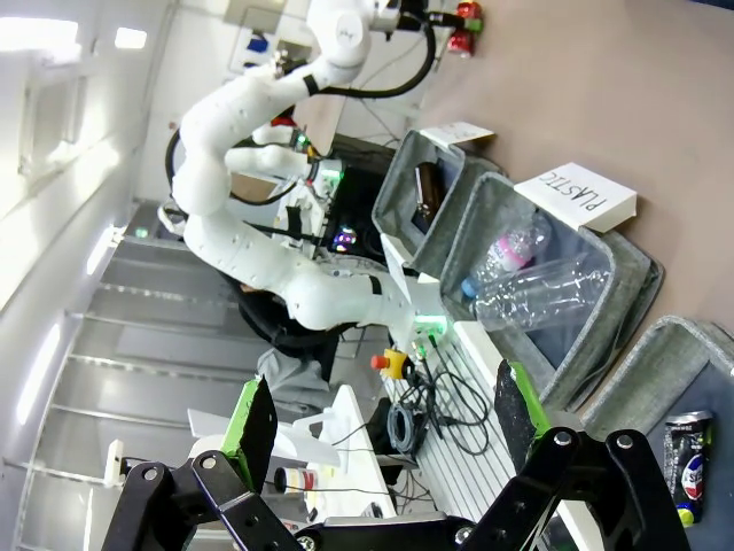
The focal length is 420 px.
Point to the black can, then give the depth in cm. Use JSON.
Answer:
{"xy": [687, 465], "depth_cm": 28.2}

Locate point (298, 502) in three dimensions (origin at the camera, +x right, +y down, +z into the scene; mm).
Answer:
(-249, 795, 1371)

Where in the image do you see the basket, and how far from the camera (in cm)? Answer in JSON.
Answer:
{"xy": [642, 367], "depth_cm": 33.9}

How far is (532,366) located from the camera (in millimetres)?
540

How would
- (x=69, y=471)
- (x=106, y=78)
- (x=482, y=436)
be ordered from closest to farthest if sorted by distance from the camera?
(x=482, y=436), (x=69, y=471), (x=106, y=78)

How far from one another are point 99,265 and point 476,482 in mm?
4316

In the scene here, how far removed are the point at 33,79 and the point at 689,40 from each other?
9.445ft

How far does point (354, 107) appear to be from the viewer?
7.700 ft

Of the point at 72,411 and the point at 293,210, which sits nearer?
the point at 293,210

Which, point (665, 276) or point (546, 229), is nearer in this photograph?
point (665, 276)

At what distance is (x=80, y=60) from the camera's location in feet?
7.390

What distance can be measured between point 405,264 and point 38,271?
9.920 ft

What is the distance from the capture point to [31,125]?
5.702 feet

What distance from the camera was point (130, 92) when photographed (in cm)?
360.8

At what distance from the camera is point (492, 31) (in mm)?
730

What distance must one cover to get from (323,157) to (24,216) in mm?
1965

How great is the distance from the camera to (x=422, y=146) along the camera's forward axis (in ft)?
2.829

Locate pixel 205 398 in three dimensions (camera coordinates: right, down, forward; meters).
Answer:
(-1.384, 0.985, 3.322)

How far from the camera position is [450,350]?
37.76 inches
